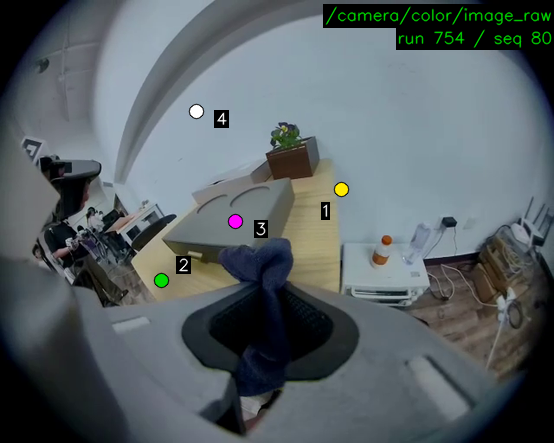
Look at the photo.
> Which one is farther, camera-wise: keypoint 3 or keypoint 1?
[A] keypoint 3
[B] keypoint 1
[B] keypoint 1
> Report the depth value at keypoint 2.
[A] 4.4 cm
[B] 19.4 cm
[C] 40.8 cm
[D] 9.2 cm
[B] 19.4 cm
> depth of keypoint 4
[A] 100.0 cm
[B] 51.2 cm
[B] 51.2 cm
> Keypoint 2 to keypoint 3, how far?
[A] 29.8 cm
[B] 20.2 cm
[B] 20.2 cm
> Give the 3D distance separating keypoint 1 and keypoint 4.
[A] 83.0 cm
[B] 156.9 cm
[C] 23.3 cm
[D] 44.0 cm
[A] 83.0 cm
